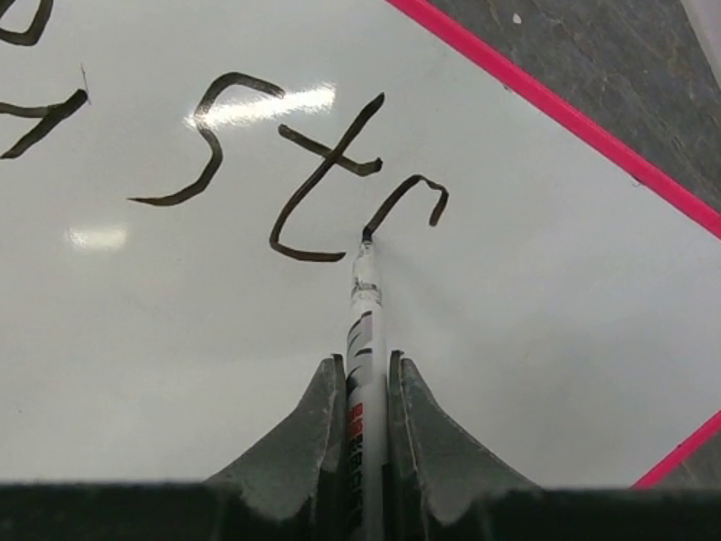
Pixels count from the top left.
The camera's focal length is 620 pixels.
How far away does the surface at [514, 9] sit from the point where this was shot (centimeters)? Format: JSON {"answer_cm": 43.7}
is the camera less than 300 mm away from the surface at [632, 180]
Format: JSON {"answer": true}
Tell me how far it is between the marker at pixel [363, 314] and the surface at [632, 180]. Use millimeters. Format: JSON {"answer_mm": 88}
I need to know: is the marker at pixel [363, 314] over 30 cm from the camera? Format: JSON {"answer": false}
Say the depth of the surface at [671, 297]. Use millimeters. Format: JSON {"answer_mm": 190}
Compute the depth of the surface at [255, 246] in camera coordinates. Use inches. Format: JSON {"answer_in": 7.7}
